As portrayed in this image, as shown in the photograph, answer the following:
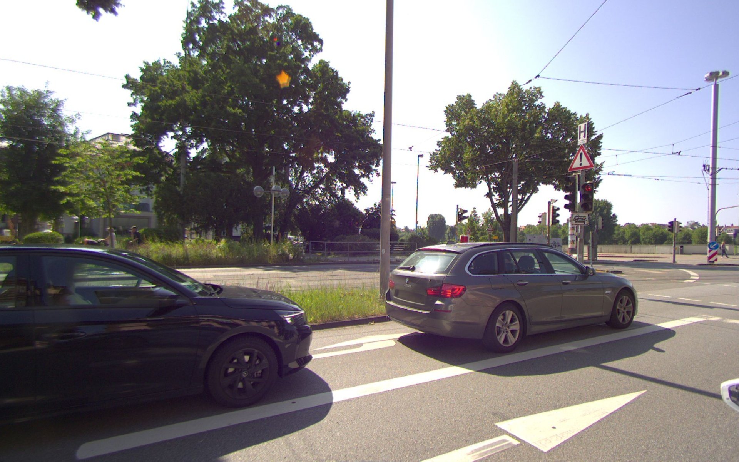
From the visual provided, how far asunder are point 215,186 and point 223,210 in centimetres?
150

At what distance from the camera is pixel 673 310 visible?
8128 millimetres

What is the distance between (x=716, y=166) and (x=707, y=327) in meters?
27.5

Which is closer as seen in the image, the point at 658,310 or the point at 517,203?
the point at 658,310

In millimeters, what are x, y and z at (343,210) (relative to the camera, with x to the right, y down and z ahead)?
(-2466, -1906, 32348)

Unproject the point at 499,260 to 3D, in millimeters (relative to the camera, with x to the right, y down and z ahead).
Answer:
(1813, 359, 5390)

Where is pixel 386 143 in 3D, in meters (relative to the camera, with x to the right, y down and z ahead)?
(0.29, -1.85, 8.05)

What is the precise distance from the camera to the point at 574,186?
110 ft

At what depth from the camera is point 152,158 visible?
27.8 m

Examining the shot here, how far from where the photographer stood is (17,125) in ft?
107

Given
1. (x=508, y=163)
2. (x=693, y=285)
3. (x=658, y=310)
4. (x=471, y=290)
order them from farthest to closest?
(x=508, y=163), (x=693, y=285), (x=658, y=310), (x=471, y=290)

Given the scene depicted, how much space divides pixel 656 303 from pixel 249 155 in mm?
31217

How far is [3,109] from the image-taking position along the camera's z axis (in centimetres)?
3148

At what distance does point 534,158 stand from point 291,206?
27392 mm

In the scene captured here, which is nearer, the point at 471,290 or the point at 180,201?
the point at 471,290

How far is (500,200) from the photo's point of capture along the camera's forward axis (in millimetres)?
33852

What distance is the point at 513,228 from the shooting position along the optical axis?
28.2m

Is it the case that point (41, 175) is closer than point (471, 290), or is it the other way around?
point (471, 290)

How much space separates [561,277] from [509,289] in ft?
4.24

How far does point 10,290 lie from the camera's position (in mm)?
2719

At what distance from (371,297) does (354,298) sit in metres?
0.57

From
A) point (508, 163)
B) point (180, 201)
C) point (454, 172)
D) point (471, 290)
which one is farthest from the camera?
point (454, 172)

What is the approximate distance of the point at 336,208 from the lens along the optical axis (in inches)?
1298
